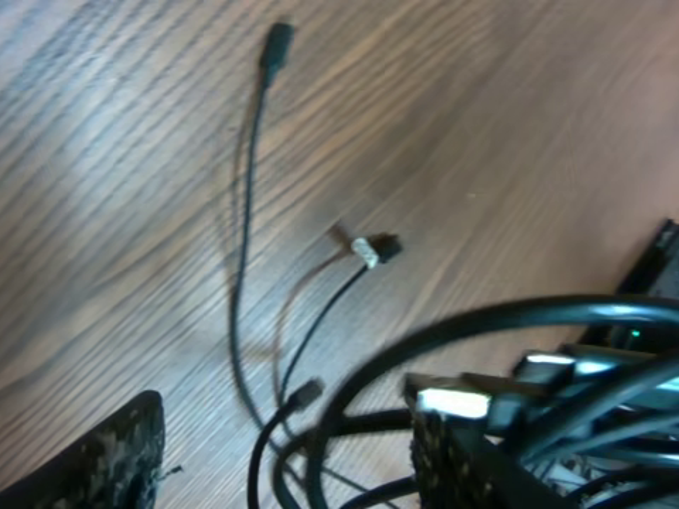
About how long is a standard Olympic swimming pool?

An Olympic swimming pool is 50 metres long.

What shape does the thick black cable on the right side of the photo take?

It bends into a curved loop.

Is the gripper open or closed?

It is open.

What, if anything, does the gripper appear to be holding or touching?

The right finger appears to be up against a bundle of black cables and connectors, but nothing is clearly gripped between the fingers.

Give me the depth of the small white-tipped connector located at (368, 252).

12.0 inches

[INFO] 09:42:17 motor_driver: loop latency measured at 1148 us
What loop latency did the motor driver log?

The logged loop latency was 1148 us.

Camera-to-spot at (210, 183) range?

9.4 inches

